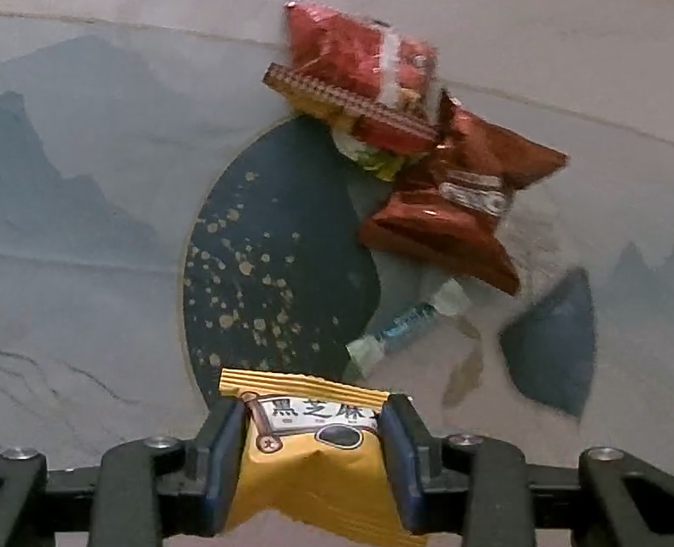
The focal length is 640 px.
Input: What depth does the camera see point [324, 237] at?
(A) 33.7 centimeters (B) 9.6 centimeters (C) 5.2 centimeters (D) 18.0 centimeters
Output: (A)
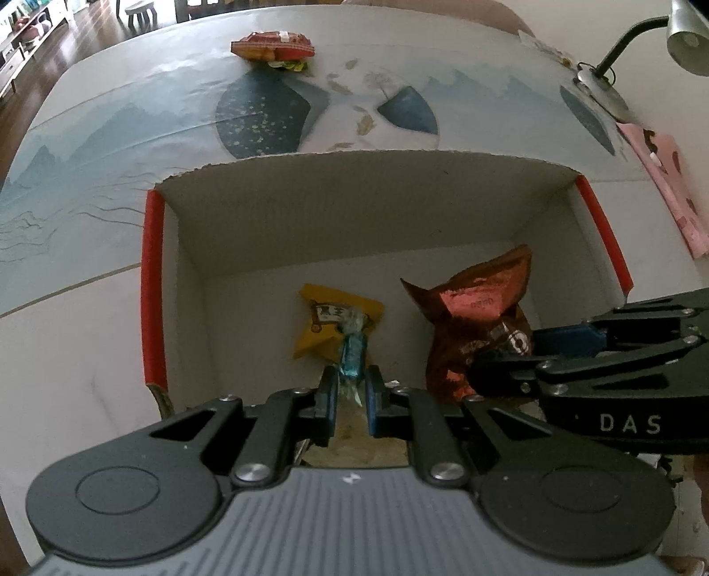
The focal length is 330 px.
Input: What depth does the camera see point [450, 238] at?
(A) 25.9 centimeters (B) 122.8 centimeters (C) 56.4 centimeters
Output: (A)
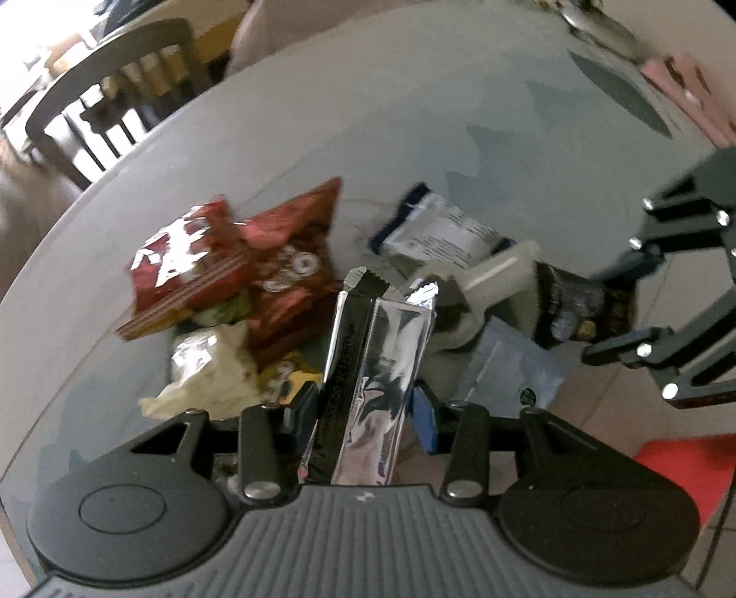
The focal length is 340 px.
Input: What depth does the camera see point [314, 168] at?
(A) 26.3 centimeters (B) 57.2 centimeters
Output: (A)
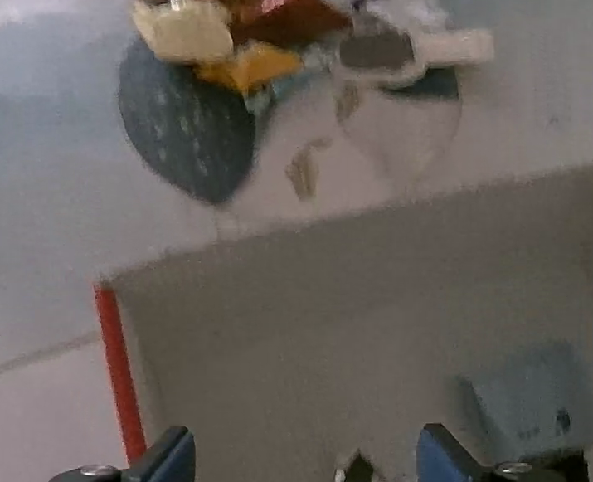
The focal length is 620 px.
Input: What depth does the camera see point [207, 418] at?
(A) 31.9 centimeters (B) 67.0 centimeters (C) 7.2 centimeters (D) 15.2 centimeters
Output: (A)
